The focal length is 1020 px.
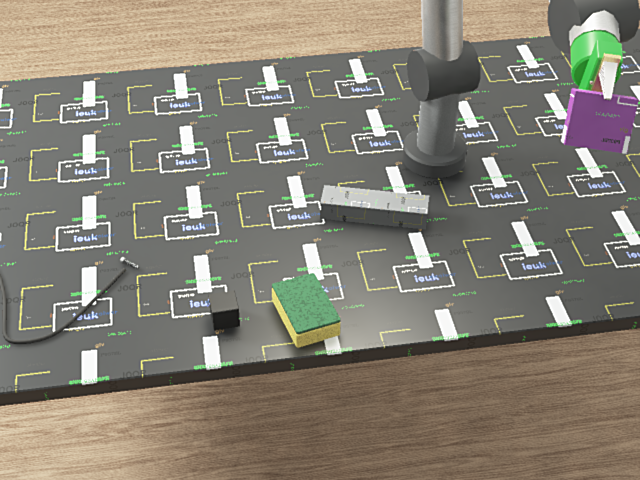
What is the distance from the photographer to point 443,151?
1.80m

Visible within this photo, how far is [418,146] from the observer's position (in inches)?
71.54

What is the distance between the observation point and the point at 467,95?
200.2 centimetres

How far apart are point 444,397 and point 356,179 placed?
65.8 centimetres

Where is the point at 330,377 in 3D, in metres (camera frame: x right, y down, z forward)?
(0.023, 0.307, 2.275)

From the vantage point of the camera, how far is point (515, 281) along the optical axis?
1622 mm

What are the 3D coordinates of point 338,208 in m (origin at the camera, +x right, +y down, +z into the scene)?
(0.031, -0.053, 1.706)

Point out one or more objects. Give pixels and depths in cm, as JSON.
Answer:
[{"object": "sponge", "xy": [306, 309], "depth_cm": 152.4}]

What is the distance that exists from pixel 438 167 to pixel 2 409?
1.10 meters

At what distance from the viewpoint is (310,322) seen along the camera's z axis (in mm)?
1505

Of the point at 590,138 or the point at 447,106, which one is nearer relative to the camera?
the point at 590,138

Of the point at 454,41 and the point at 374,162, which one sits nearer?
the point at 454,41

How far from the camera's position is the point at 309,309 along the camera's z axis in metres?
1.52

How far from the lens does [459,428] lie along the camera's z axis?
85.62 inches

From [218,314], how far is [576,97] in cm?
60.2

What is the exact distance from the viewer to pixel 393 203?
170.4 centimetres

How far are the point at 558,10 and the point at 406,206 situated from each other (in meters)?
0.42
